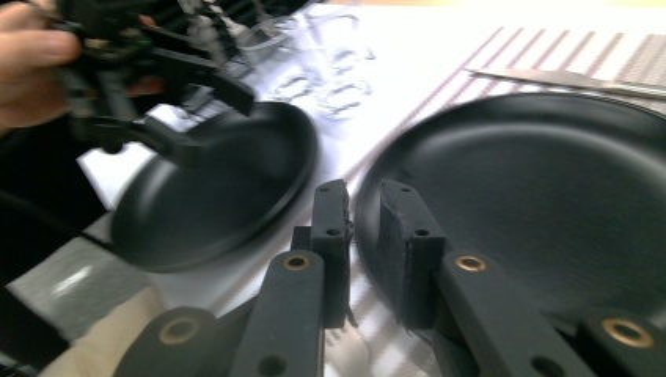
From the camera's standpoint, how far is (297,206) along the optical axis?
0.991ft

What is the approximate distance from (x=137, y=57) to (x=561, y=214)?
306mm

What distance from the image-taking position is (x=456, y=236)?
0.223m

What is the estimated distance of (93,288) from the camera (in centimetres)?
135.4

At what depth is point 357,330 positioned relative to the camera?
0.209 meters

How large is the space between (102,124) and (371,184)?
181mm

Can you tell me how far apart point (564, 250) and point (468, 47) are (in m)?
0.277

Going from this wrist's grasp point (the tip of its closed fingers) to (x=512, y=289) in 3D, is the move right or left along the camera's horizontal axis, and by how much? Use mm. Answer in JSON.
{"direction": "right", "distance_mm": 23}

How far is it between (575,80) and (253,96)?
0.907ft

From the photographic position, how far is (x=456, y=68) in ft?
1.208

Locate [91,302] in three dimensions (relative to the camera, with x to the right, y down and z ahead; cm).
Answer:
(-92.4, 44.2, 130.2)

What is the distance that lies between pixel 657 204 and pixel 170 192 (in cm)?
38.3

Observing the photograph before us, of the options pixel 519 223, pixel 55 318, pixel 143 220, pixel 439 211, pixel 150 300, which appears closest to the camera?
pixel 519 223

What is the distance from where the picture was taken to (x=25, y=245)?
4.036 ft

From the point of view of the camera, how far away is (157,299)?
0.408 metres

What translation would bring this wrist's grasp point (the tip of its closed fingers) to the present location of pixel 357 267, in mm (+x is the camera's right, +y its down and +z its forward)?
(9, 50, 128)

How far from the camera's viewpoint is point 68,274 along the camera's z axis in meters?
1.464

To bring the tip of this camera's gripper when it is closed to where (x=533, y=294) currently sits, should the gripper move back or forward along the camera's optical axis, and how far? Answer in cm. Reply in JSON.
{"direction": "forward", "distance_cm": 7.1}

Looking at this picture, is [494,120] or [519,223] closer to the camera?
[519,223]

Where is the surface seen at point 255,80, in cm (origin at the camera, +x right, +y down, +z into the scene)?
(-11.4, -15.8, 50.4)

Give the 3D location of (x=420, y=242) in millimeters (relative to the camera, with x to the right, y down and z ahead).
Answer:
(19, 12, 76)

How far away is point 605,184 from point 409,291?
0.203 meters

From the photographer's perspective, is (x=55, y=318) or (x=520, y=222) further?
(x=55, y=318)

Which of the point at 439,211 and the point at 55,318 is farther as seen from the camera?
the point at 55,318

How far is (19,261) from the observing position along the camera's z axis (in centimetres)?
125.4

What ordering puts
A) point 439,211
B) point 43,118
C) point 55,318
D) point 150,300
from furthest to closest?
point 55,318 → point 150,300 → point 43,118 → point 439,211

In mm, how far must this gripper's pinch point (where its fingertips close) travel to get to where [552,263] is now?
144
